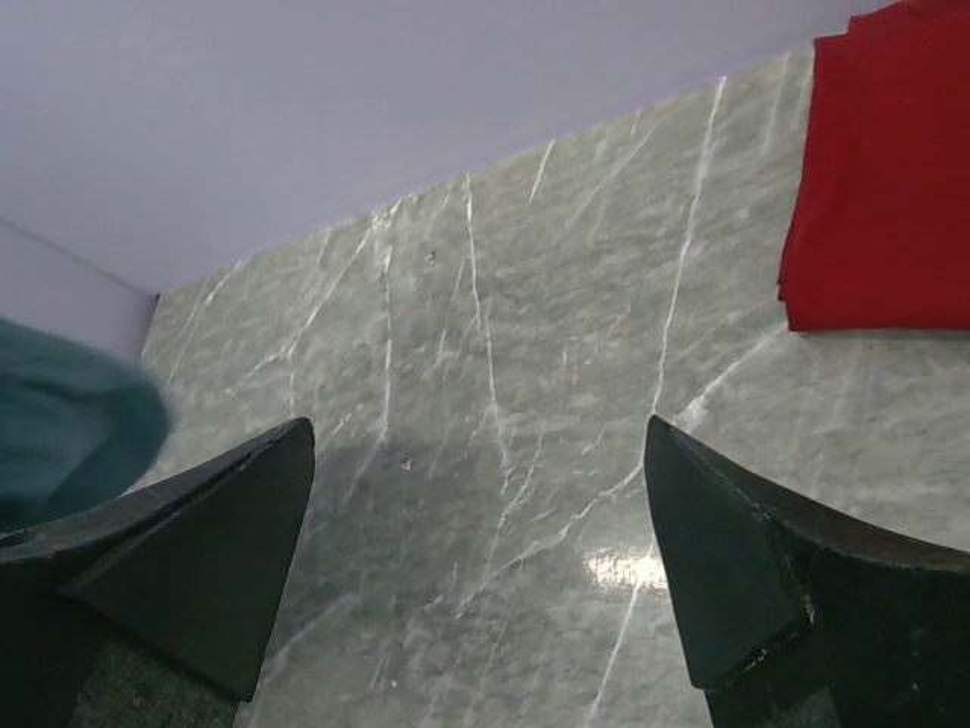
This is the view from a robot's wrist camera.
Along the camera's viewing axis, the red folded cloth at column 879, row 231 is thirty-three centimetres out.
